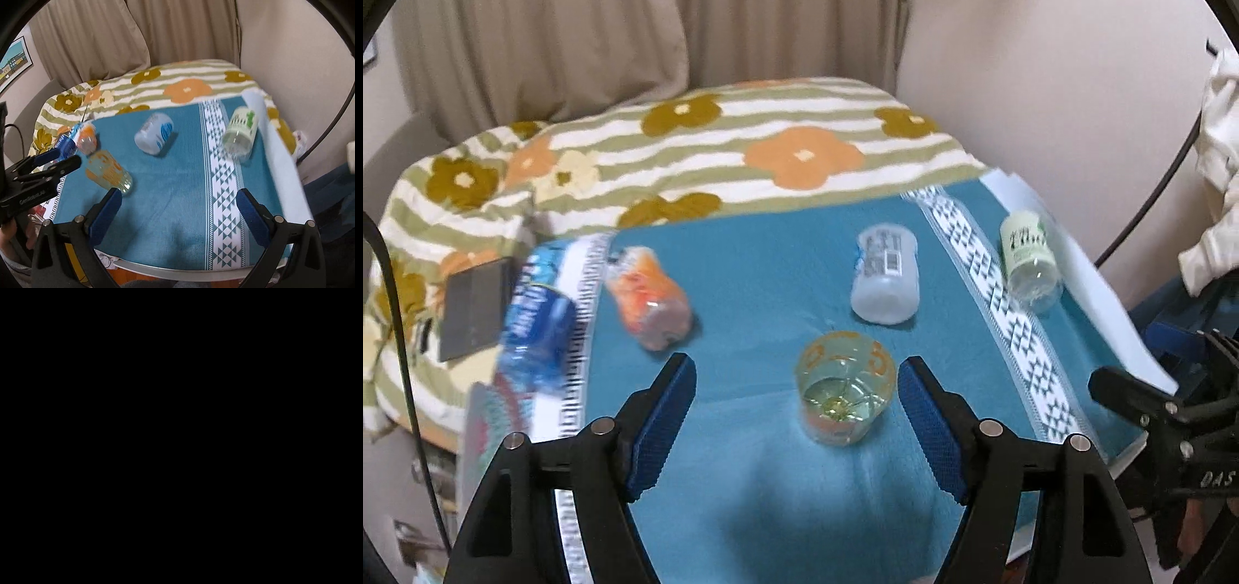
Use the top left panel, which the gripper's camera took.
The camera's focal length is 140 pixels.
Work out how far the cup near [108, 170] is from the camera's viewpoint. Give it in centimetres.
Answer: Somewhere near 20.5 centimetres.
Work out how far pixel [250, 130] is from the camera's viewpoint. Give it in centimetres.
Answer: Somewhere near 22.3 centimetres.
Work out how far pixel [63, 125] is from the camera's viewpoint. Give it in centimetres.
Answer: Somewhere near 81.8 centimetres.
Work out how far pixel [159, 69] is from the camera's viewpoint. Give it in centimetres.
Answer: Somewhere near 98.4 centimetres.
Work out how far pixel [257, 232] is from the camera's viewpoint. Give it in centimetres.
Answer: Somewhere near 6.5 centimetres.
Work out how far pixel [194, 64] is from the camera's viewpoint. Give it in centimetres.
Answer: Somewhere near 96.4 centimetres.
